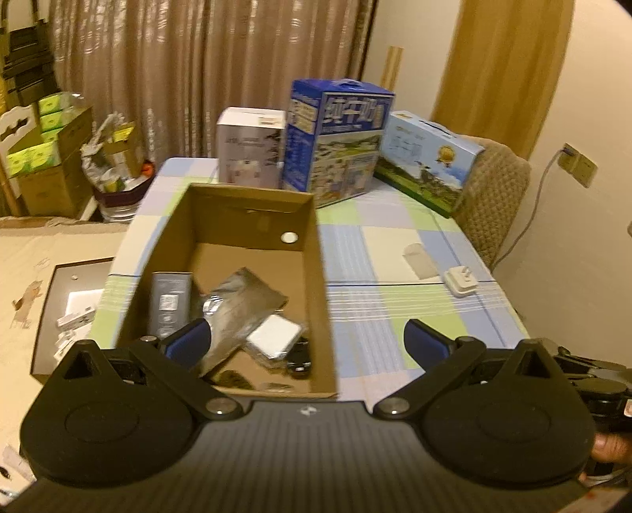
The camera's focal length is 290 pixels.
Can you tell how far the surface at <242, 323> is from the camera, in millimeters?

Close to 384 mm.

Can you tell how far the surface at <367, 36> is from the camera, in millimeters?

Close to 1218 mm.

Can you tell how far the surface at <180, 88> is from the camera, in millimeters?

Close to 1339 mm.

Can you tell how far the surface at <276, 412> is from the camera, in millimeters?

Close to 58 mm.

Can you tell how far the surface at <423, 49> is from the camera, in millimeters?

Close to 771 mm.

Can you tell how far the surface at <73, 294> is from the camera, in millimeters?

Close to 653 mm.

